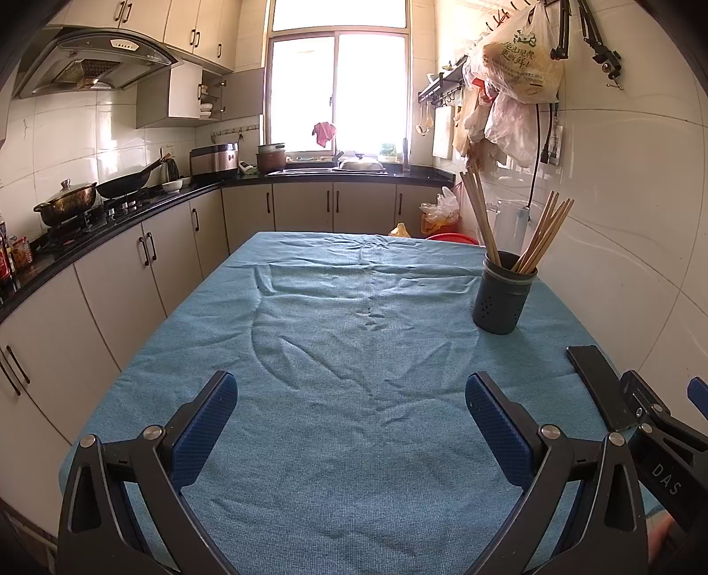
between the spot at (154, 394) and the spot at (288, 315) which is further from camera spot at (288, 315)
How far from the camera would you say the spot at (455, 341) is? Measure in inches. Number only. 13.2
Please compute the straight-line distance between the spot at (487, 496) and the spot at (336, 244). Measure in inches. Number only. 22.2
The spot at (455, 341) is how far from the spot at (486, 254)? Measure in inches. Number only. 5.1
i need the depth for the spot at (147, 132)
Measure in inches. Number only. 46.3
